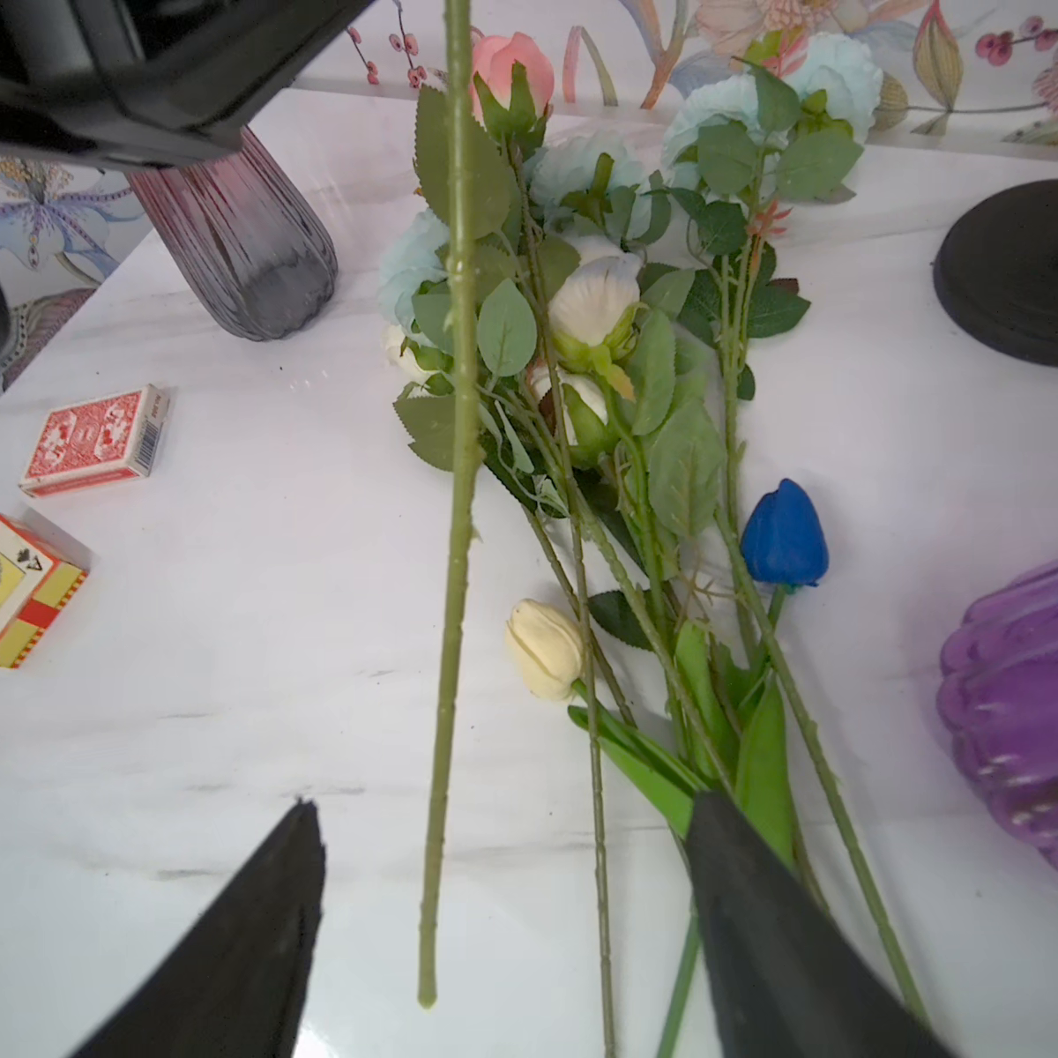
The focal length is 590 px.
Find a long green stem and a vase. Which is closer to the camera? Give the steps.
Long green stem: at (743, 578), depth ~ 26.3 cm
Vase: at (249, 244), depth ~ 39.0 cm
Depths: 26.3 < 39.0
Closer: long green stem
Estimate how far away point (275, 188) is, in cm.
38.7
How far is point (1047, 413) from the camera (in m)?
0.281
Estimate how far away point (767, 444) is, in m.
0.308
